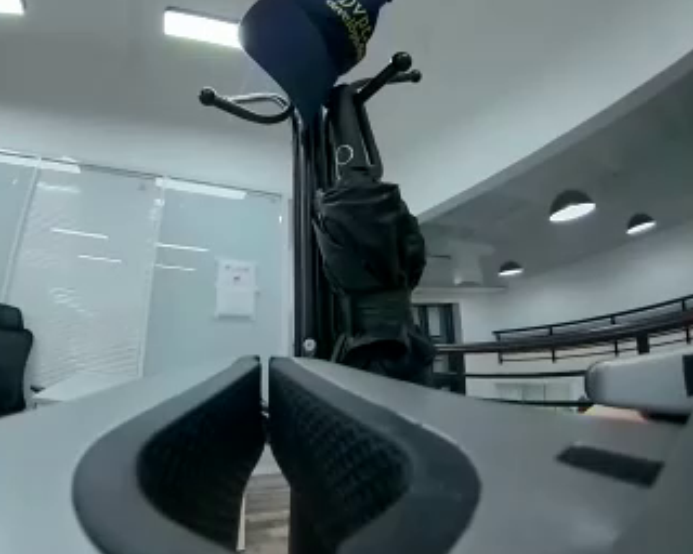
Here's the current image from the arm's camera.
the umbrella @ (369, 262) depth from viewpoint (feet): 1
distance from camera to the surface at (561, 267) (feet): 14
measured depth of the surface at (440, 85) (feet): 10
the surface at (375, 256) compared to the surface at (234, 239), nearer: surface at (375, 256)
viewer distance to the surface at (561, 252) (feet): 14
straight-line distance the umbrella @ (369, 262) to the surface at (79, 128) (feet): 11
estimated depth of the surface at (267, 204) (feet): 10
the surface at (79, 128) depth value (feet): 7
